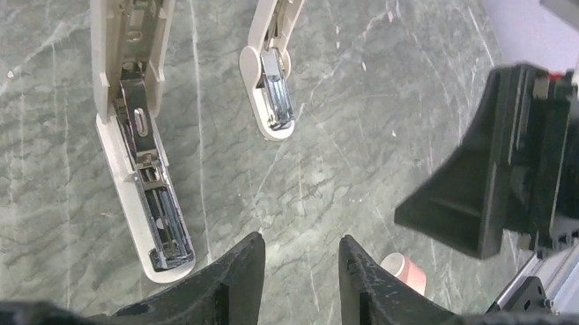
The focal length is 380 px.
From the tips of the fingers, how far forward along the approach axis is the white stapler at pixel (263,56)?
15.4 cm ahead.
Align with the white stapler at pixel (263,56): left or right?
From what I can see, left.
